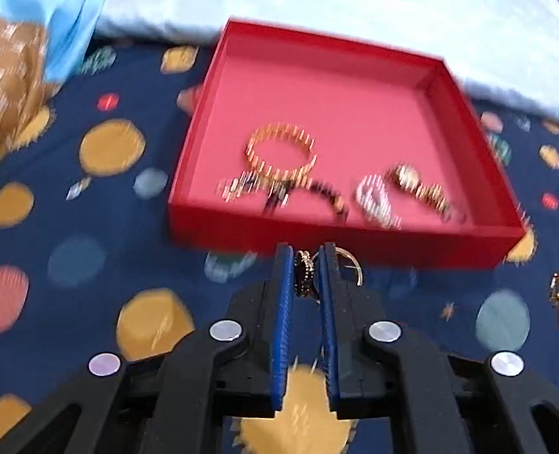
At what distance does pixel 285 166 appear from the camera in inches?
12.29

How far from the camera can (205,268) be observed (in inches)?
9.81

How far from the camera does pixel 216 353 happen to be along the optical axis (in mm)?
78

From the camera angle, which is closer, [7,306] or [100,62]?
[7,306]

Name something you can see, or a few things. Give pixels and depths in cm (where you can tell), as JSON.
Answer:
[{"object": "gold bangle", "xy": [281, 149]}, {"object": "small gold watch", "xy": [418, 184], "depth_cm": 31.8}, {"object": "red tray", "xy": [344, 239]}, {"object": "beaded bracelet", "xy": [327, 192]}, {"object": "gold hoop earring", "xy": [305, 271]}]

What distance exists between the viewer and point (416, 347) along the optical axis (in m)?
0.08

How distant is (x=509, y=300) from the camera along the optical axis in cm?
26.2

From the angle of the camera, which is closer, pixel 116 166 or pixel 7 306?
pixel 7 306

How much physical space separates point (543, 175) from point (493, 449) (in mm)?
410

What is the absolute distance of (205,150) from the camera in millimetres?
310

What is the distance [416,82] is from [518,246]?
218 millimetres

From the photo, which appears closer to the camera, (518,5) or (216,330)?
(216,330)

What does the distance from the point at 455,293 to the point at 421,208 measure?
0.261ft

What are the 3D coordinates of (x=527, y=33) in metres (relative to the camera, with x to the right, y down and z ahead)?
(0.474, -0.347, 0.578)

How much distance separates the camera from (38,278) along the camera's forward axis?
221 mm

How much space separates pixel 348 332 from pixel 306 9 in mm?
445

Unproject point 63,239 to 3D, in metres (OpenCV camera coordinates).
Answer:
(-0.146, 0.015, 0.242)

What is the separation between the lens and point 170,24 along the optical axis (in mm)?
366
